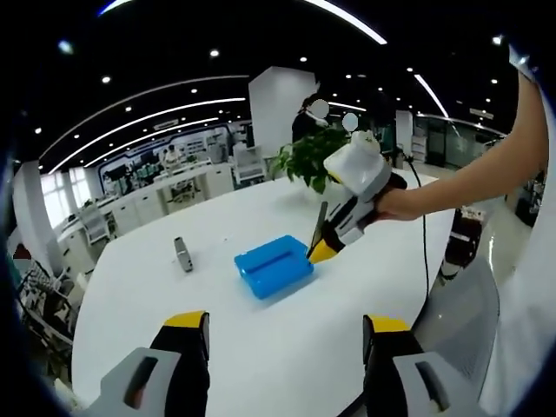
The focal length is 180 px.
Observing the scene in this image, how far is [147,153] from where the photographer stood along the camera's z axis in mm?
3659

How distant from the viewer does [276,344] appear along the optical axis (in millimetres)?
272

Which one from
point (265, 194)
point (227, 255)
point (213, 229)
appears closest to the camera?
point (227, 255)

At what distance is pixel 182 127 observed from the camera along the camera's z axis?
432.3 centimetres

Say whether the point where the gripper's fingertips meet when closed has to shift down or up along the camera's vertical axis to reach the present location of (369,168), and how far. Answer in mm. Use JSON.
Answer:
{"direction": "up", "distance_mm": 128}

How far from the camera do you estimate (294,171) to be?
742 mm

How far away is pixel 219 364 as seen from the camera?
0.763ft

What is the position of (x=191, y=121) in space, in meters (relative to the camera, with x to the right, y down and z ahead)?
(-2.943, -3.199, 4.381)

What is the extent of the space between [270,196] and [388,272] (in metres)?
0.714

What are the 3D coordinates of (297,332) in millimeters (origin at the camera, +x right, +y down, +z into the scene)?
(18, 192, 292)

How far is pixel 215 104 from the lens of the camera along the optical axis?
172.62 inches

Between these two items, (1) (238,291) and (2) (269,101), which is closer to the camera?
(1) (238,291)

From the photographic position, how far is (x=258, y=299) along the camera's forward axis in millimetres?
371

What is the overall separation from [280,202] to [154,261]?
606 millimetres

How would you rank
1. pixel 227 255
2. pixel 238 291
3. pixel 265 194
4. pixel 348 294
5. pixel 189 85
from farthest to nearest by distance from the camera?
pixel 189 85
pixel 265 194
pixel 227 255
pixel 238 291
pixel 348 294

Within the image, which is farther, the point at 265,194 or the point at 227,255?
the point at 265,194

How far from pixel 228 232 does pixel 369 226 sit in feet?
1.659

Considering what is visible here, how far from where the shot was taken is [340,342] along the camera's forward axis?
260mm

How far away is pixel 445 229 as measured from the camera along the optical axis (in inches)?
19.65

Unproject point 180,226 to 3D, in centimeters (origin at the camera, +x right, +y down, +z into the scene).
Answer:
(-50.4, 0.3, 75.6)

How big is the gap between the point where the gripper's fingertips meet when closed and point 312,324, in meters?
0.229

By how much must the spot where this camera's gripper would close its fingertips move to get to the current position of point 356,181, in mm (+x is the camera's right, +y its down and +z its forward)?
(80, -113, 92)

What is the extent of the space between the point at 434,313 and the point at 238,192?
1127 mm

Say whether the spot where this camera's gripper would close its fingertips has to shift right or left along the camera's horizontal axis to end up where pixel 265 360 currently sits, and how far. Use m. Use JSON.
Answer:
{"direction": "left", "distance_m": 0.041}

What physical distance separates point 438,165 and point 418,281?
5742 mm

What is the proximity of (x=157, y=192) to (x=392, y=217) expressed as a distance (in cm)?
267.9
